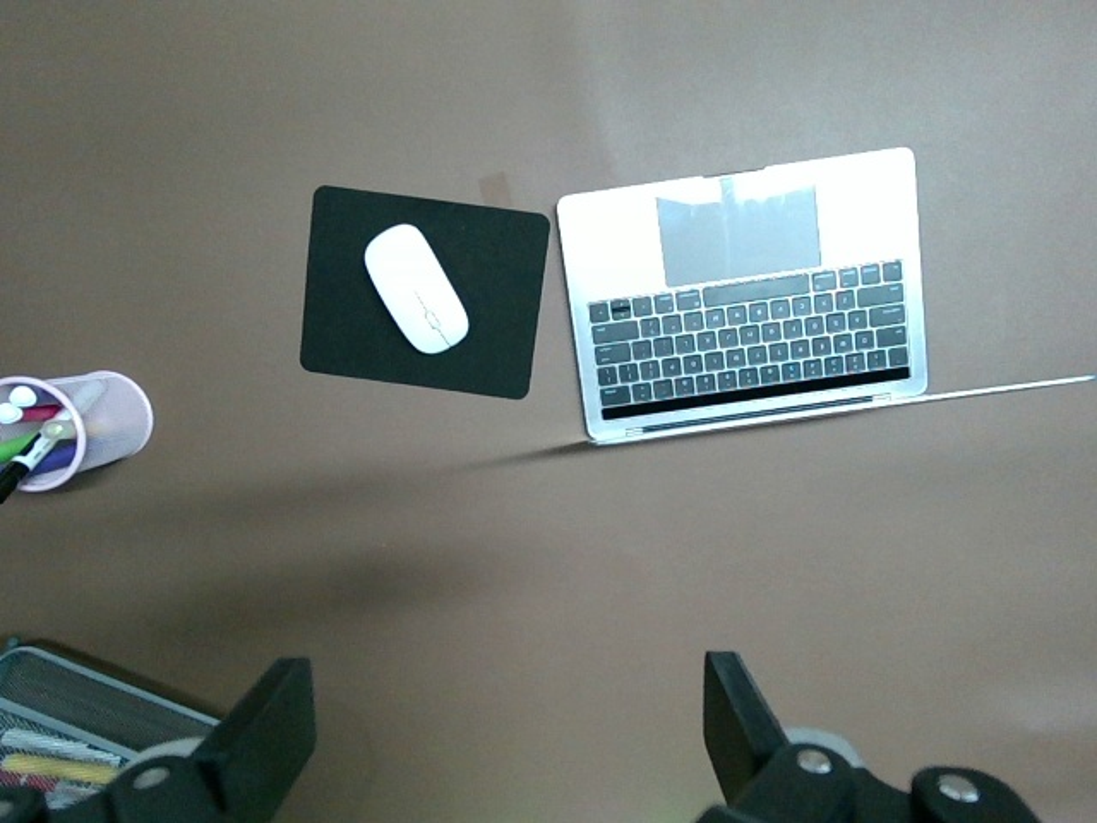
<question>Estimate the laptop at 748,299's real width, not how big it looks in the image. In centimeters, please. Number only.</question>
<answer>30.1</answer>
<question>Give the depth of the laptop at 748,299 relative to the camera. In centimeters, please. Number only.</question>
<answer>57.0</answer>
